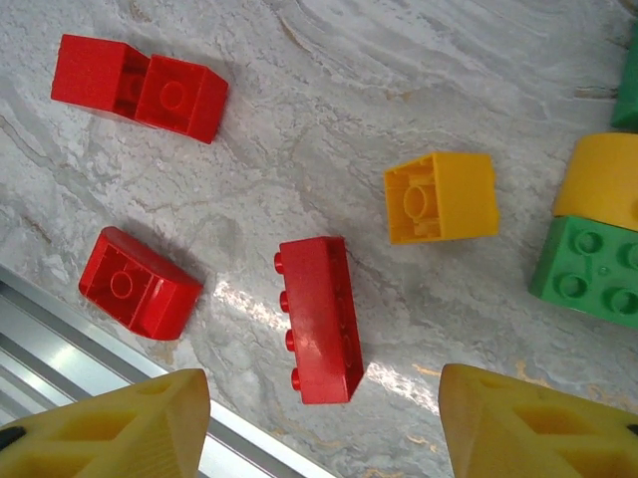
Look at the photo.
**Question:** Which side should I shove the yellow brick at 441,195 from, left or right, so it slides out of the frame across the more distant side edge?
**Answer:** right

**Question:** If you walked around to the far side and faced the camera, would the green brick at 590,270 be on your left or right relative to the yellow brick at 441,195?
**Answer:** left

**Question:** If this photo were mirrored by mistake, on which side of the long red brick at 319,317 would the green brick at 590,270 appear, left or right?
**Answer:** left

